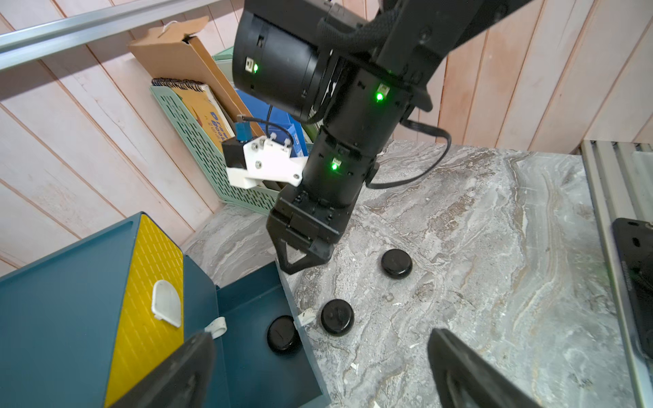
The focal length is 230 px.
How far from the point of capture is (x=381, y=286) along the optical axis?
361mm

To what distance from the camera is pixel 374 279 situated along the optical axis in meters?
0.371

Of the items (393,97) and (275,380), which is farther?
(275,380)

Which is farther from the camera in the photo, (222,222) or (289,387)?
(222,222)

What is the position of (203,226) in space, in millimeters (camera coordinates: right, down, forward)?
(-281, 41, 549)

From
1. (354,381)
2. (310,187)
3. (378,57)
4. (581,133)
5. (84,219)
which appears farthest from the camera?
(581,133)

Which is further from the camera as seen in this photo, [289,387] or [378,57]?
[289,387]

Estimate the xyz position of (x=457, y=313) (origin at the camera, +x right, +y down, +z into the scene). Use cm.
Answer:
(18.7, 13.5, 31.3)

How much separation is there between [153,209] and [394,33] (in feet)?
1.824

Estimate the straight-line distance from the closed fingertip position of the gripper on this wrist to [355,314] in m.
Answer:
0.270

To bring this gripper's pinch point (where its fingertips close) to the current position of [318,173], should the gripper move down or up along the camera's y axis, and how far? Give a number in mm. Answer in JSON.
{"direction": "up", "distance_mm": 77}

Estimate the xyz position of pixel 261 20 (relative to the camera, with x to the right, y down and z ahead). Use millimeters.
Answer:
(-34, -100, 130)

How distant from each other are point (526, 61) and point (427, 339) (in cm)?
51.8

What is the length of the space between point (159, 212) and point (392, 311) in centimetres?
51.0

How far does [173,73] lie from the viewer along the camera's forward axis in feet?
1.183

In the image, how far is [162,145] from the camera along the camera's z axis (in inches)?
19.20

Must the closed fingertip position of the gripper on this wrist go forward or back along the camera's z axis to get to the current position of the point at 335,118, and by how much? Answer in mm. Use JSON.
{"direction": "forward", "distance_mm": 70}

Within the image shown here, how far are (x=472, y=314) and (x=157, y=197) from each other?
0.610m

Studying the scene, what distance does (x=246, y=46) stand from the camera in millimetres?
132

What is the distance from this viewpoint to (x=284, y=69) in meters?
0.138

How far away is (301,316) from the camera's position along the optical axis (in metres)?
0.317

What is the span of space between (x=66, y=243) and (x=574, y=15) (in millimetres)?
933

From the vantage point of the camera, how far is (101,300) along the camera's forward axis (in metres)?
0.170

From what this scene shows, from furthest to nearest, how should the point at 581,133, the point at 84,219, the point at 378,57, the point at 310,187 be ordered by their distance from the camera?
1. the point at 581,133
2. the point at 84,219
3. the point at 310,187
4. the point at 378,57

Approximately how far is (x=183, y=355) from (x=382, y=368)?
0.288 m

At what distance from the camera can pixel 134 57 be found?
1.384ft

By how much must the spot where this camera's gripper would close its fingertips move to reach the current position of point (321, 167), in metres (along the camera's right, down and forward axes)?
(0.000, -0.081, 0.088)
